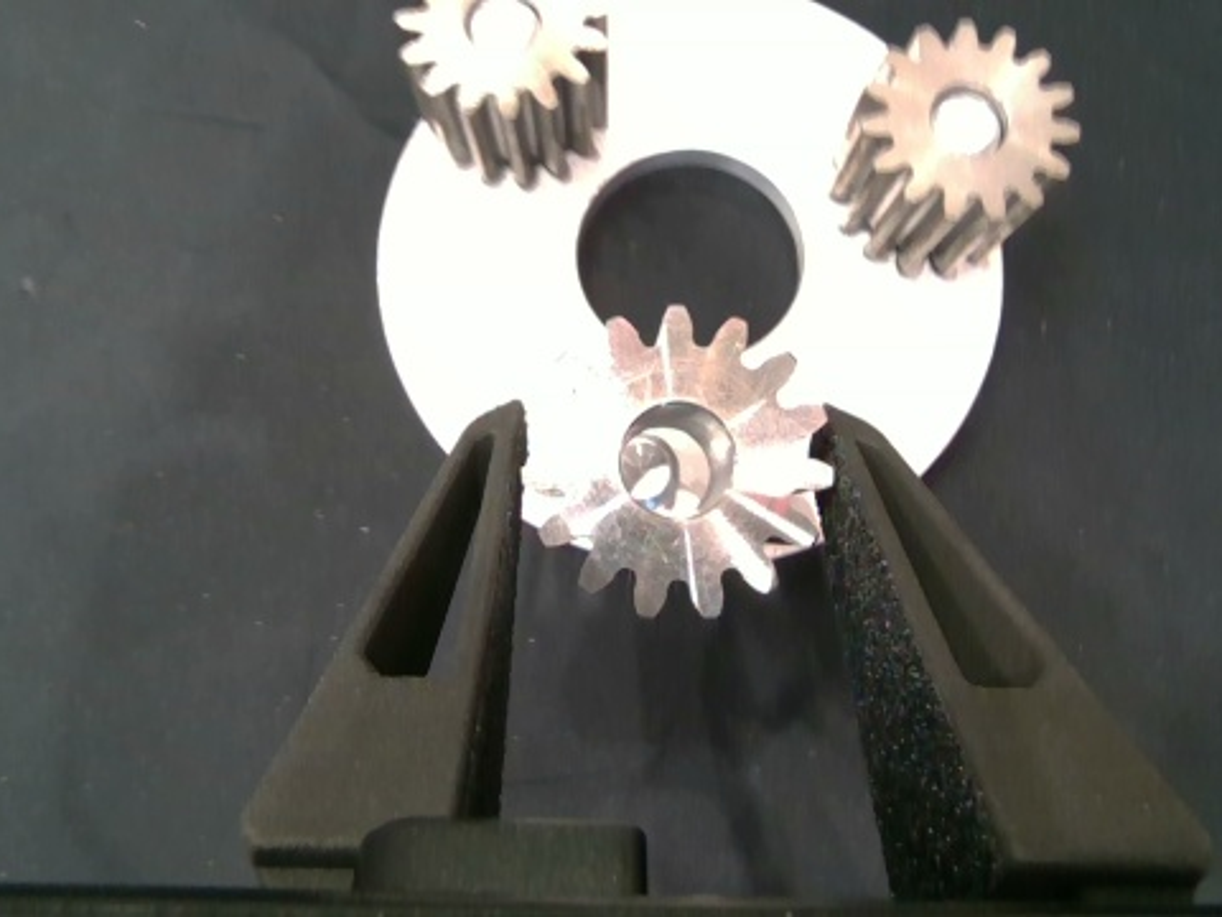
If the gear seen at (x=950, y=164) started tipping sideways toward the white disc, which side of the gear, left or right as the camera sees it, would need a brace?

left

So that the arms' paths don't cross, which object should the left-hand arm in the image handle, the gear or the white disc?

the white disc

